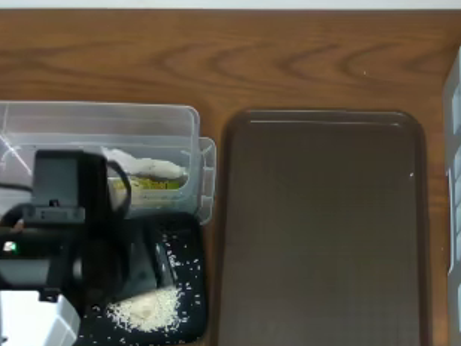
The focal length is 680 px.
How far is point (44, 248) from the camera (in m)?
0.500
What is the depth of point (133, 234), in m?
0.679
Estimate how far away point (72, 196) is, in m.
0.558
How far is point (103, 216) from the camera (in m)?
0.598
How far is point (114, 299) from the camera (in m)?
0.678
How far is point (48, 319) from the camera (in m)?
0.475
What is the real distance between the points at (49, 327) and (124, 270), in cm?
18.5
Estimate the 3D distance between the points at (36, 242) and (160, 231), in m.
0.209
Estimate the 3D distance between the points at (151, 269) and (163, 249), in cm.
2.9
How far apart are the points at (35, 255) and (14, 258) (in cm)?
1.5
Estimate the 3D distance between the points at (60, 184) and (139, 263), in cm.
14.2
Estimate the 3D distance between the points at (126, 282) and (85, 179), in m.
0.131
